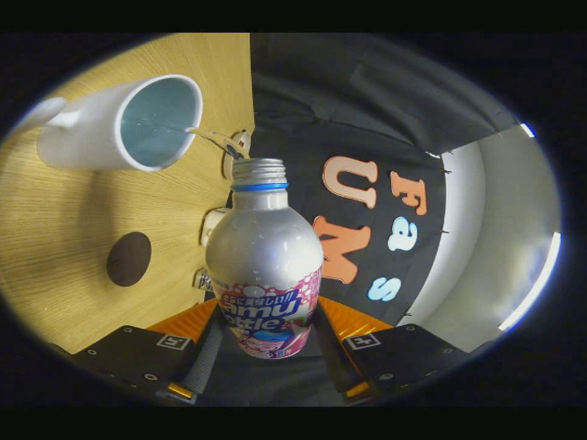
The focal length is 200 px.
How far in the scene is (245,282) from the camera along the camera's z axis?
0.085 m

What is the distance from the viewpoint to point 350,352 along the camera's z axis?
0.068m

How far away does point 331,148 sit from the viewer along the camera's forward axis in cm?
83.3

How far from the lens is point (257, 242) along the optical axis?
0.283 ft

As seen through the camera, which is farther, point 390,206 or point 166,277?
point 390,206

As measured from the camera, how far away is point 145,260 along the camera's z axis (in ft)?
0.907

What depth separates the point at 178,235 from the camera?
40.1 cm

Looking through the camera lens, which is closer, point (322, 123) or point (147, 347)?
point (147, 347)

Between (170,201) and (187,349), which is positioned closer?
(187,349)

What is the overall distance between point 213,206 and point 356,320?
1.936ft

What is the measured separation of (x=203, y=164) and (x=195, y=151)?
0.224ft

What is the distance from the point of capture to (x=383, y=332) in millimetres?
79

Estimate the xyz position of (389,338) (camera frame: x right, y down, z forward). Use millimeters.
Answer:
(50, 64, 73)

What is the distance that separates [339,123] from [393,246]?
0.698m

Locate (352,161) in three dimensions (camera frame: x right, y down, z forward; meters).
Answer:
(0.274, -0.302, 0.850)

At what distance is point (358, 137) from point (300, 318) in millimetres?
919

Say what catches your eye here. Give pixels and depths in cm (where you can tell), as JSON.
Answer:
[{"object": "dark round coaster", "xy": [129, 258], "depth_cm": 22.4}, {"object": "white cup", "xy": [125, 126]}, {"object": "wooden bench", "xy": [51, 220]}]

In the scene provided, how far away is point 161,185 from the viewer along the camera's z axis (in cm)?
27.0
